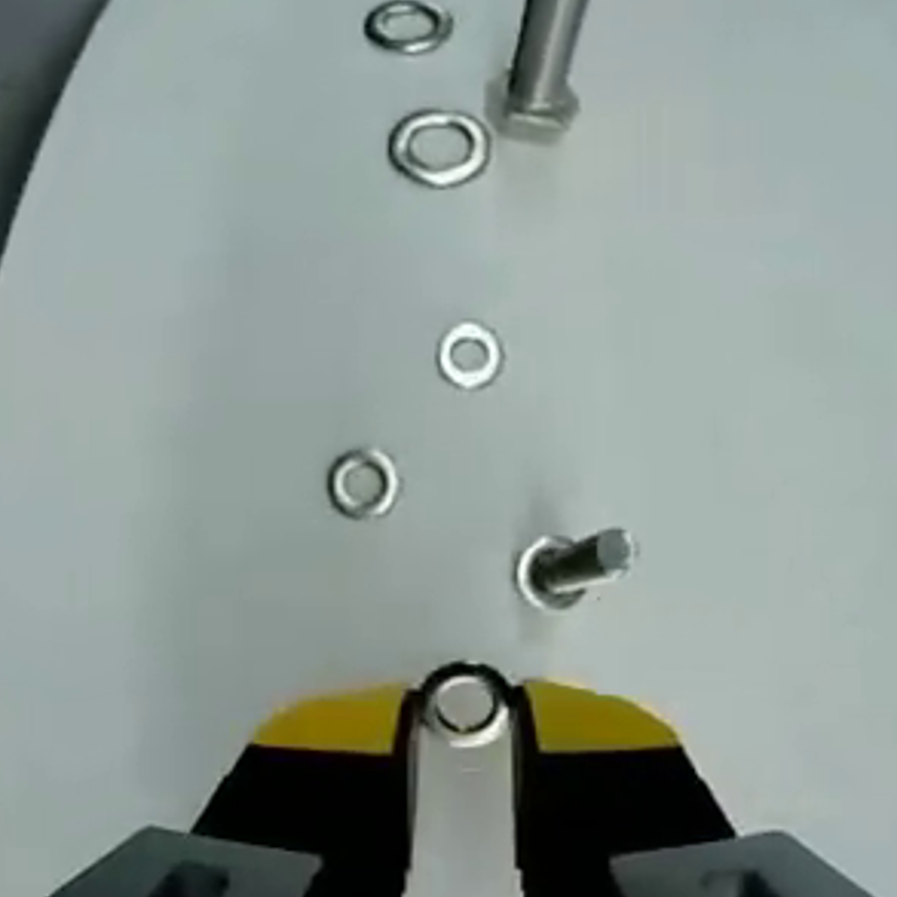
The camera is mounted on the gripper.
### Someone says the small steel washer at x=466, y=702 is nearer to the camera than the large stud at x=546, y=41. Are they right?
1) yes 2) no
1

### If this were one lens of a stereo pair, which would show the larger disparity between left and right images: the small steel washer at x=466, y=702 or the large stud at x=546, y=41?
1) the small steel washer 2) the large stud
1

